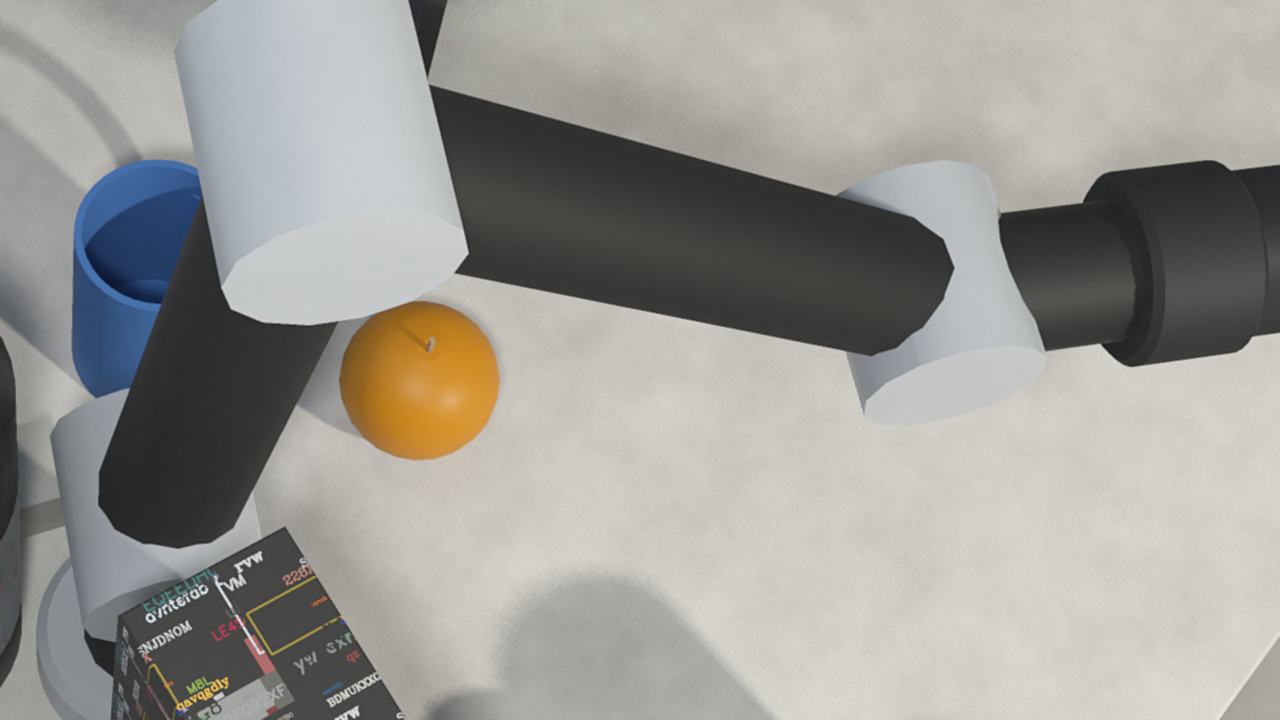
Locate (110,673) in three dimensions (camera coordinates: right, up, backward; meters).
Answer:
(-0.202, -0.119, -1.016)

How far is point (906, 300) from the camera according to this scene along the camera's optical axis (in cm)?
86.9

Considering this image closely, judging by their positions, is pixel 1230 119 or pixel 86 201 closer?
pixel 86 201

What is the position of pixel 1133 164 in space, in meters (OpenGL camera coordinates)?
(0.231, 0.092, -1.250)

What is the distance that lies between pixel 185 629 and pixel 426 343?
0.321 m

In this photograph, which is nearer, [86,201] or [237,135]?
[237,135]

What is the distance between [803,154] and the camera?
47.89 inches

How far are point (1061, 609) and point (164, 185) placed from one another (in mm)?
421

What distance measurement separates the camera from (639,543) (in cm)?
112.2

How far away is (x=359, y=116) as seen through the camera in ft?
2.205

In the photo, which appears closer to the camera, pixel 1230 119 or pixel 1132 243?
pixel 1132 243

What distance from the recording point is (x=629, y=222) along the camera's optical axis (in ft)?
2.494

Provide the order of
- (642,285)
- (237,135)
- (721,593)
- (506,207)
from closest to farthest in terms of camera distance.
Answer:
(237,135)
(506,207)
(642,285)
(721,593)

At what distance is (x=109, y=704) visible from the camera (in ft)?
3.326

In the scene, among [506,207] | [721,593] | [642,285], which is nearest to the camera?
[506,207]

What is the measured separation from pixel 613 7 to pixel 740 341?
0.571 ft

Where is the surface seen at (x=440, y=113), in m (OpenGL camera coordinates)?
(-0.053, 0.065, -0.707)

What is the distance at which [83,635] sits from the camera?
1.023 meters

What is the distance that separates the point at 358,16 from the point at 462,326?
15.97 inches

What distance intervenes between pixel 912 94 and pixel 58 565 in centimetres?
44.9

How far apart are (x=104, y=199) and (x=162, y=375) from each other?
0.851ft

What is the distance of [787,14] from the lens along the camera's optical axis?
1246 millimetres

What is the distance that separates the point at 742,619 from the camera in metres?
1.117
